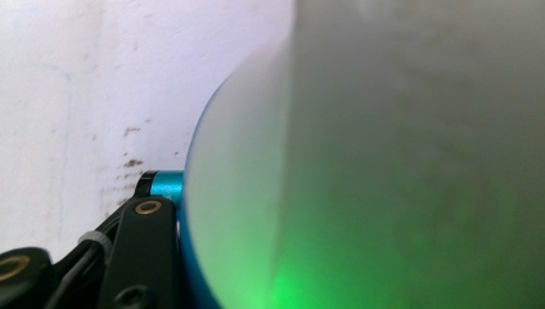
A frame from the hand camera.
1. Which is farther away in this picture, the point at (40, 246) or the point at (73, 84)?
The point at (73, 84).
2. What's the length of the vector from the point at (40, 246) to the point at (214, 28)? Report lengths in millimeters. No need to be exact. Spell it out.
Two hundred sixty millimetres.
3. In this picture, how far from the camera is the point at (109, 124)? Report lengths in millimeters. No need to be exact. Spell it out.
Two hundred sixty-five millimetres.
4. What's the z-distance of the point at (214, 28) from the camera? Report lengths in millimeters. No need to be exact. Spell it out.
Three hundred three millimetres.
5. Between the point at (31, 134) and the point at (73, 84), what's the distance? Report lengths in millimeters. No need to be exact. Spell it out.
Sixty-one millimetres.
6. Depth estimate for the point at (31, 134), please. Report lengths in millimeters. No need to be exact. Spell it out.
Two hundred sixty millimetres.
7. Does the point at (35, 104) fall at a range of less than 700 millimetres from the camera? Yes or no?
Yes.
8. How long would a straight line from the point at (35, 104) to the point at (129, 92) be? Report lengths in millimeters. No need to be exact. Spell it out.
Eighty-nine millimetres.
